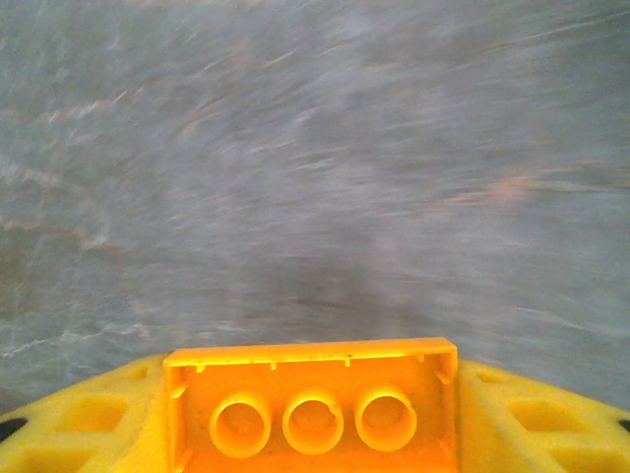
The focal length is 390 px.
How far is the point at (x=108, y=248) to the yellow-orange lego at (x=311, y=404) in millimetres? Number only.

108

I'd like the distance from the camera to the yellow-orange lego at (x=311, y=404). [millimetres] Number only.

82

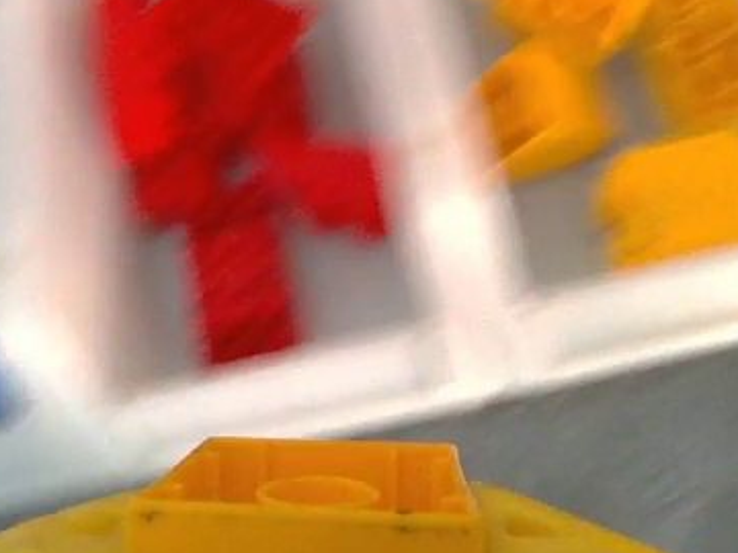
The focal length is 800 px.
How far is the point at (x=283, y=115) to the point at (x=119, y=7) in millimetres? Number only.

65

I'd like the distance from the camera to the tray at (x=277, y=390). [millimetres] Number only.

222

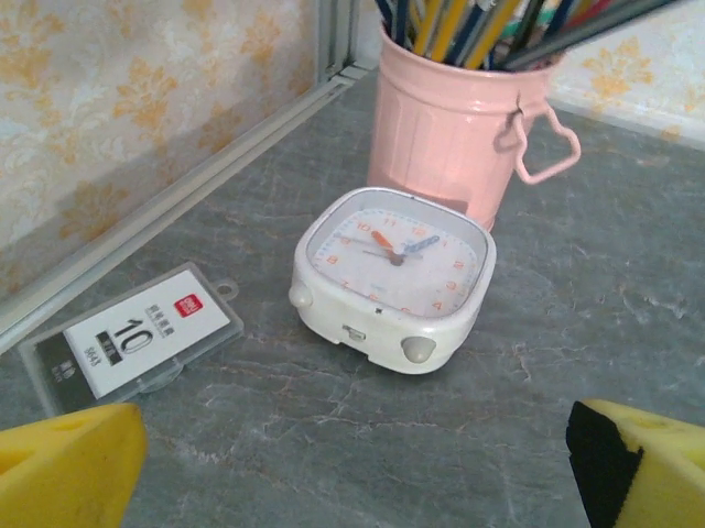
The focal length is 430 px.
How far is the white clock at (x=391, y=275) to the point at (x=279, y=84) in millimetres? Number only.

331

I'd like the distance from the camera to the white clock at (x=391, y=275). [millimetres] Number only.

207

